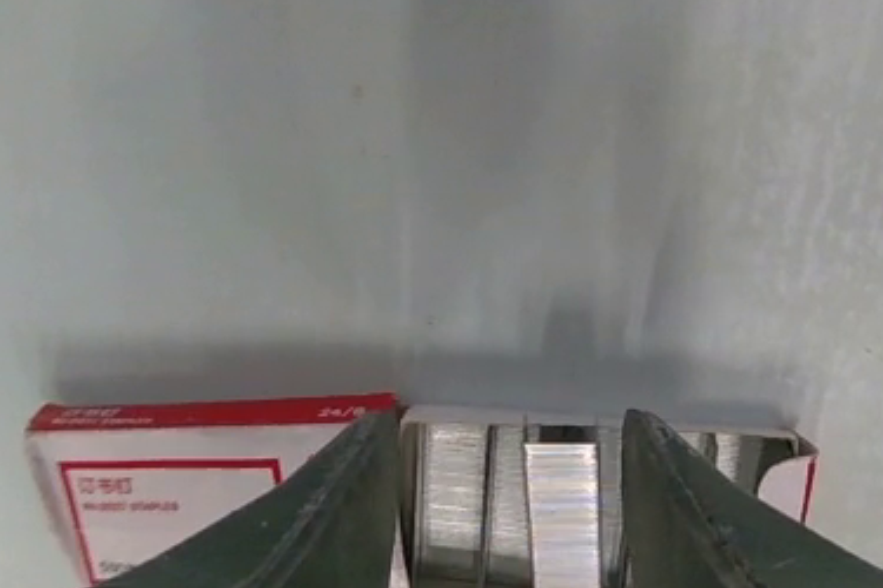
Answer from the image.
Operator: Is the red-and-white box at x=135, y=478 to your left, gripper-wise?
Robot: yes
